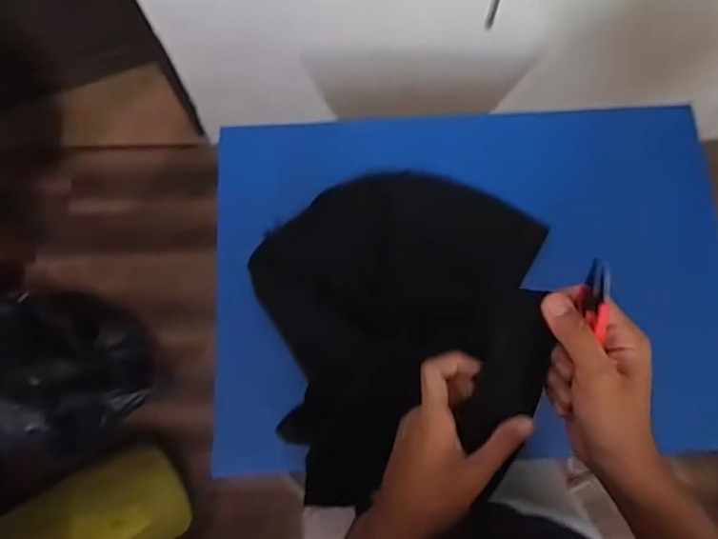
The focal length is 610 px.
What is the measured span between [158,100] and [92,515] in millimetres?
1222

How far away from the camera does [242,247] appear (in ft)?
2.795

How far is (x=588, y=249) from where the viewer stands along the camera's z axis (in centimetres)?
90.4

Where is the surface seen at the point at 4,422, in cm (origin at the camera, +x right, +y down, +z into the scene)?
(-80.9, 34.9, 138.7)

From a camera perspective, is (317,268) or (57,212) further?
(57,212)

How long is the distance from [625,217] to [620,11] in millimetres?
598

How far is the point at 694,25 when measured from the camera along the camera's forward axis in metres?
1.241

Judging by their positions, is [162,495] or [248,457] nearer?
[248,457]

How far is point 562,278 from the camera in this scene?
909 millimetres

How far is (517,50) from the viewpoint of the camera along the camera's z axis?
1.337m

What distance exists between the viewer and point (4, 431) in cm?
131.4

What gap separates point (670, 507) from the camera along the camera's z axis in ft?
1.282

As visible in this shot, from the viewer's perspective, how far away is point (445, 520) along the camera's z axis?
42.3cm

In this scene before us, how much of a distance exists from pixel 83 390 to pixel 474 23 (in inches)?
45.84

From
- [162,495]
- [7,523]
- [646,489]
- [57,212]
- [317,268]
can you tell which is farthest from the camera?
[57,212]

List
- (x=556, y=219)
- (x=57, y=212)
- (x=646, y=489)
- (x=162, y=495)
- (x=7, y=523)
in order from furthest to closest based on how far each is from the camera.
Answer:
(x=57, y=212) > (x=162, y=495) > (x=7, y=523) > (x=556, y=219) > (x=646, y=489)

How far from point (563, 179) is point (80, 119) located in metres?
1.499

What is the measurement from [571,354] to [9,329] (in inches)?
55.37

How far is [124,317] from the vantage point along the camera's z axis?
5.151 ft

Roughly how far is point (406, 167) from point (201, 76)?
26.97 inches

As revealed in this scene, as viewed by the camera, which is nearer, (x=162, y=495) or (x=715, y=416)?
(x=715, y=416)

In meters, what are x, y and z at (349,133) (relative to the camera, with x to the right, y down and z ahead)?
(-0.014, -0.214, 0.956)

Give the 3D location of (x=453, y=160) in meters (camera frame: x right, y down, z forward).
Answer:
(0.151, -0.174, 0.969)
